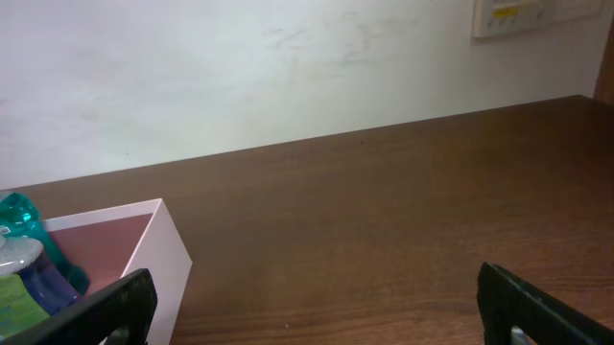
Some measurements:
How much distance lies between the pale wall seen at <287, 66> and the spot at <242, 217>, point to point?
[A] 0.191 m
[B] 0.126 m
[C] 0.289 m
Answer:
C
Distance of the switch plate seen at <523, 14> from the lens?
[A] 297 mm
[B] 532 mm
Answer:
B
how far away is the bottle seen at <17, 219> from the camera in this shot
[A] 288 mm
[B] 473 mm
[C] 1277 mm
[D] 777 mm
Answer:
A
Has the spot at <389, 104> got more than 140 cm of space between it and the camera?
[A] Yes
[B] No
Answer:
B
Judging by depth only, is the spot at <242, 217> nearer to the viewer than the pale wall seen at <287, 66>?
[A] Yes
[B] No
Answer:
A
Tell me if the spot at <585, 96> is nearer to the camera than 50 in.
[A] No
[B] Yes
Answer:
B
